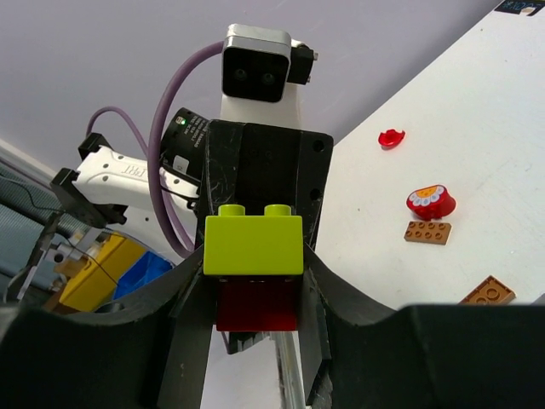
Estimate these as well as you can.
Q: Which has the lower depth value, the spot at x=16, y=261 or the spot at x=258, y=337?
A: The spot at x=258, y=337 is in front.
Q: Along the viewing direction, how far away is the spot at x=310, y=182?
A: Approximately 21.0 cm.
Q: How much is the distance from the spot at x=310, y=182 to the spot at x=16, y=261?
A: Roughly 367.7 cm.
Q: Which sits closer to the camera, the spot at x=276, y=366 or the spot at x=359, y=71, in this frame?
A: Looks like the spot at x=276, y=366.
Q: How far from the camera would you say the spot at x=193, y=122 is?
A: The camera is 30.5 cm from the spot at x=193, y=122.
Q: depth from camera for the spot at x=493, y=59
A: About 61.6 cm from the camera.
